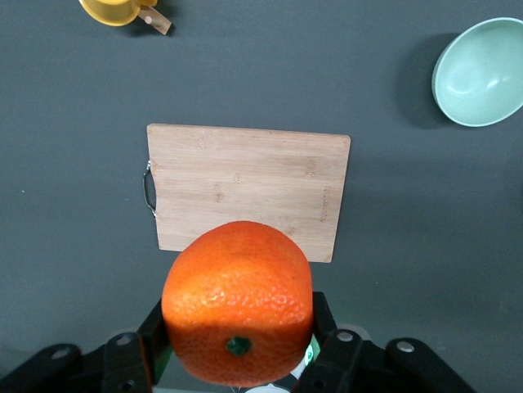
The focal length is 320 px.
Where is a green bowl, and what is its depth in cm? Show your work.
Location: (481, 72)
Edge pixels: (477, 24), (477, 126)
Size in the image = 126 − 24 = 102 px
Actual size ≈ 13.2 cm
Depth = focal length × actual size ÷ size in the image = 320 × 13.2 ÷ 102 = 41.4 cm
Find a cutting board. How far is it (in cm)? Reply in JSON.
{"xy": [245, 184], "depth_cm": 54.2}
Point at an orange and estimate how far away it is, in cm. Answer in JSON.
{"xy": [236, 303], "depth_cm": 11.7}
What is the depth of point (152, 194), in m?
0.570
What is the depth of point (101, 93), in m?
0.507
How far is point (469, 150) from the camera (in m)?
0.509
